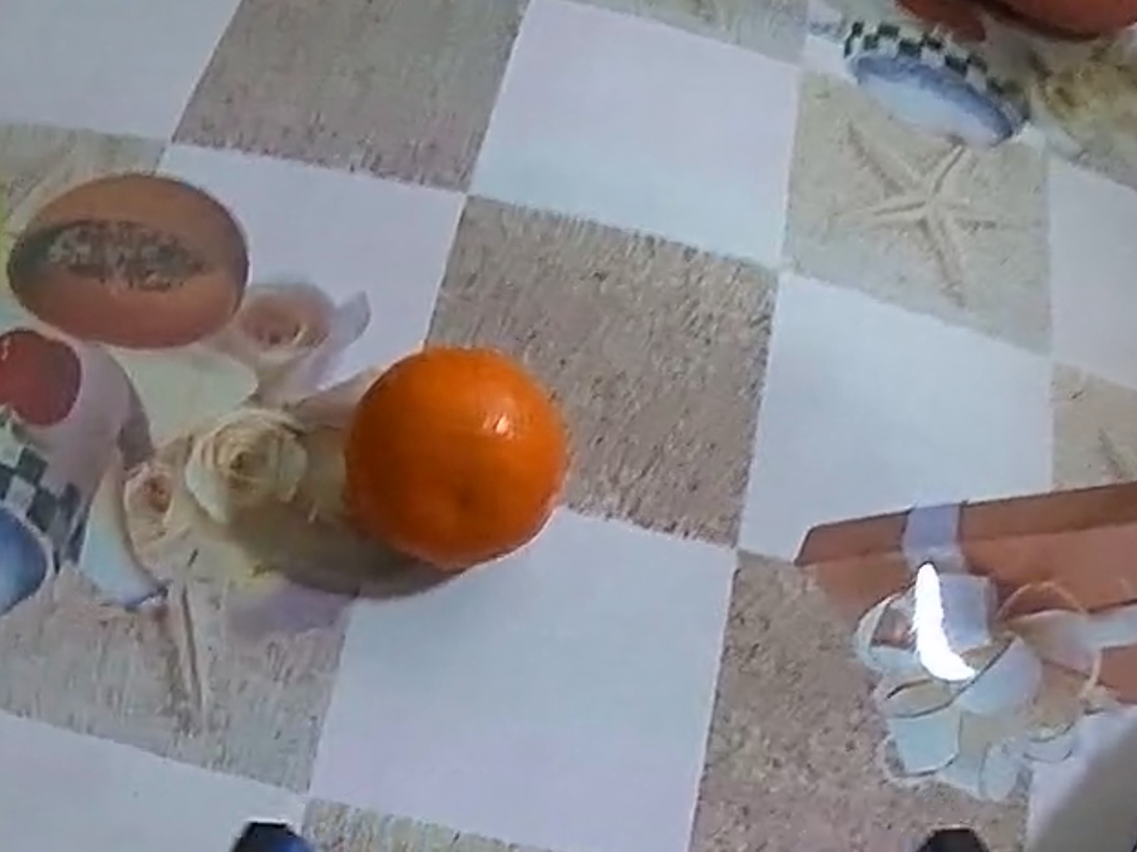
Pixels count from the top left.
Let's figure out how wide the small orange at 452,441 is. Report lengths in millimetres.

35 millimetres

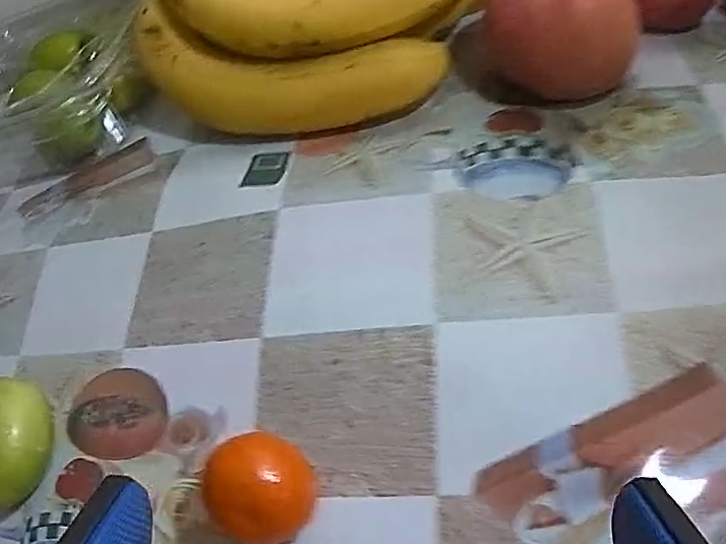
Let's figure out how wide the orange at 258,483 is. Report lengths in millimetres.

36 millimetres

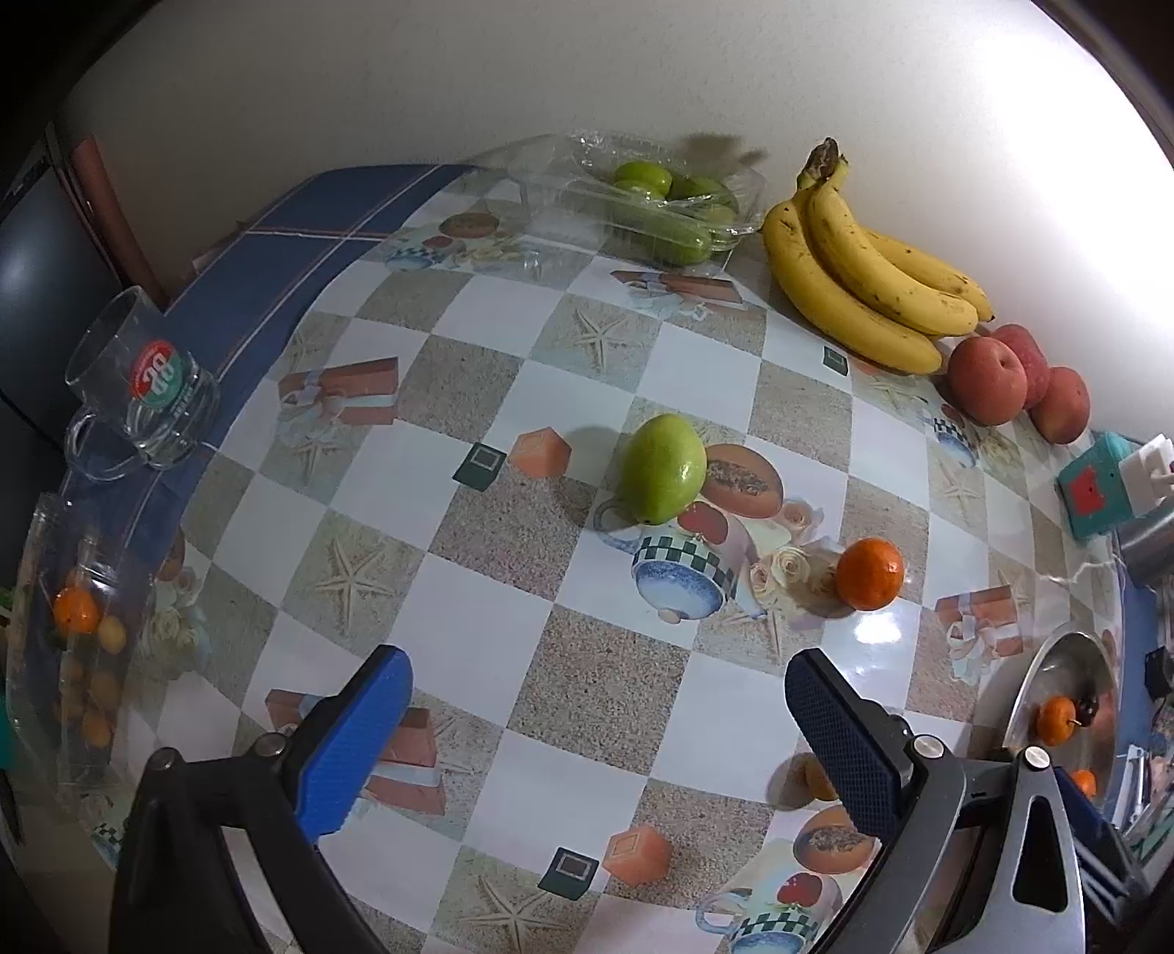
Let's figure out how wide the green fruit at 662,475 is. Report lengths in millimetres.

39 millimetres

